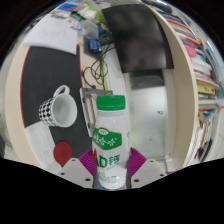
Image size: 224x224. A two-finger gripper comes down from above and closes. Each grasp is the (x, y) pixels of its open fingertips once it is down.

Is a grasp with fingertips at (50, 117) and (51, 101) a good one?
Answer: No

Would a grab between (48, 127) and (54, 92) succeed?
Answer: Yes

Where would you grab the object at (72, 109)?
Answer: [[56, 93], [62, 129]]

